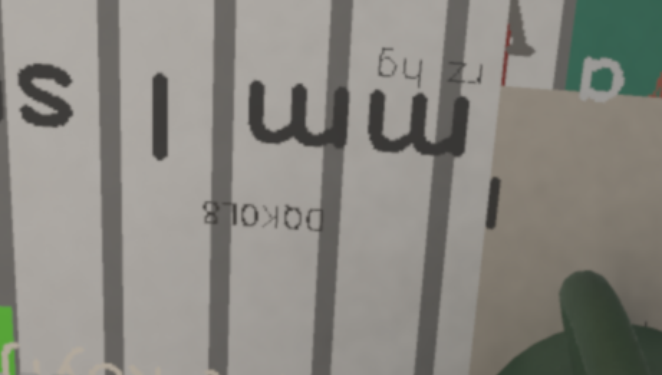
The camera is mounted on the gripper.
the spot at x=544, y=155 depth estimate: 0.23 meters.
estimated depth of the spot at x=181, y=28: 0.23 meters.
the spot at x=471, y=346 distance from lens: 0.25 meters.
